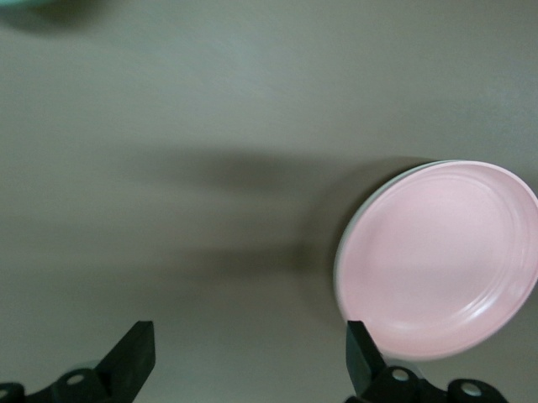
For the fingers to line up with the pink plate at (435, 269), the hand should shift 6.7 in right.
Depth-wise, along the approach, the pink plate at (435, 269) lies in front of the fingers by 6.0 in.
